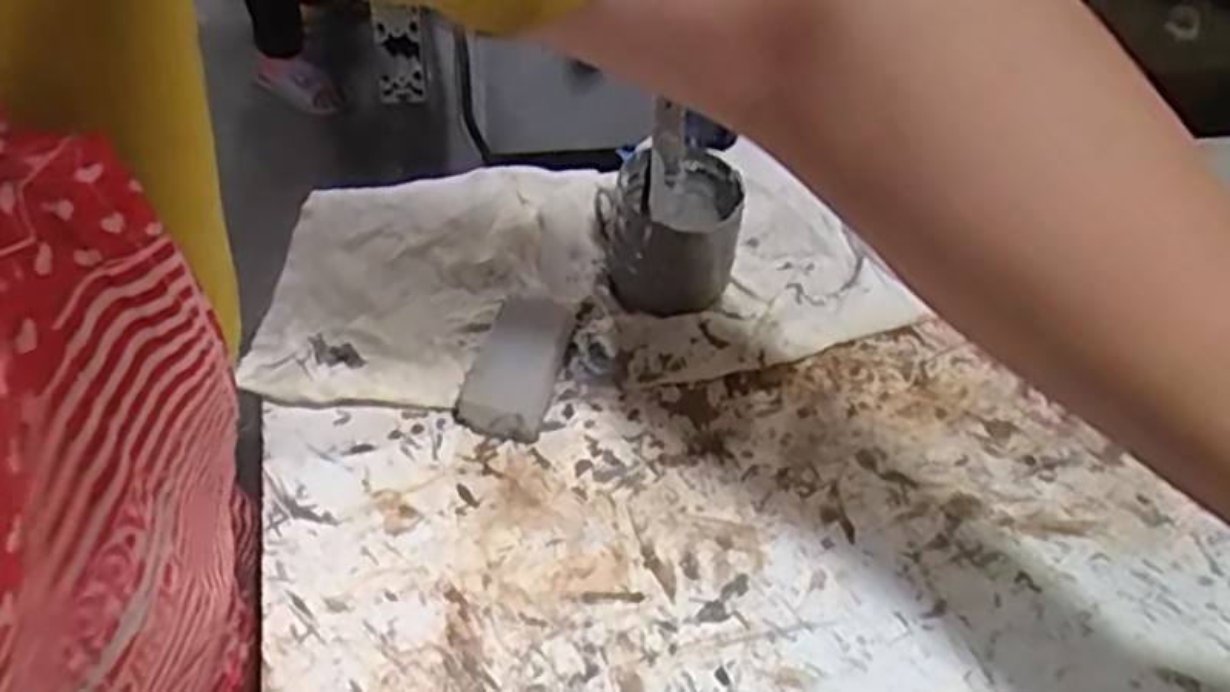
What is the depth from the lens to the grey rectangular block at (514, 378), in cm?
44.0
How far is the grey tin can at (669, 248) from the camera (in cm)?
49.8
